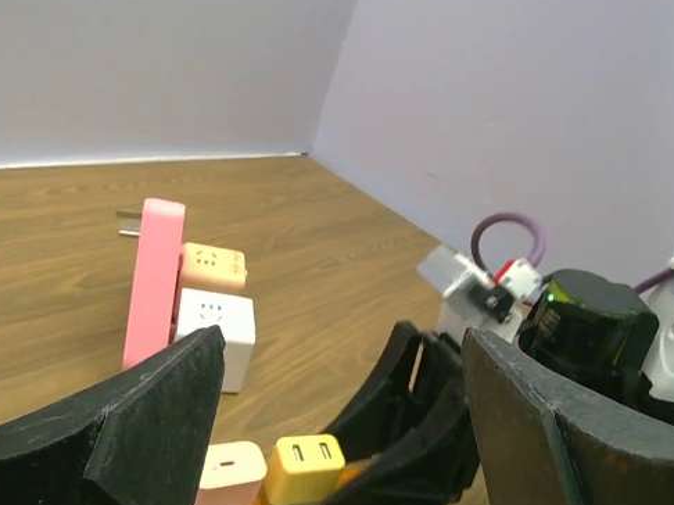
Q: i need the depth for the point at (99, 165)
Answer in inches. Leave out the unit.
A: 28.3
Q: Report the depth value at the point at (637, 38). Answer in inches. Leave out the unit.
A: 27.0
Q: From where this photo was taken, how far away is the point at (121, 15)? Answer in inches. Leave out the unit.
A: 26.3
Q: Where along the depth axis is the point at (376, 56), counting from the camera? Answer in inches. Leave out the unit.
A: 36.8
Q: i need the depth for the point at (375, 57)
Answer in inches. Leave out the unit.
A: 36.9
Q: What's the length of the vector from the point at (376, 56) to the point at (121, 15)? Answer in inches. Leave out the unit.
A: 16.7
Q: Compute the depth of the point at (99, 476) in camera coordinates. Answer in inches. Leave out the unit.
A: 3.2
Q: Estimate the camera's range to the point at (359, 400). Answer in inches. Leave out the unit.
A: 13.8
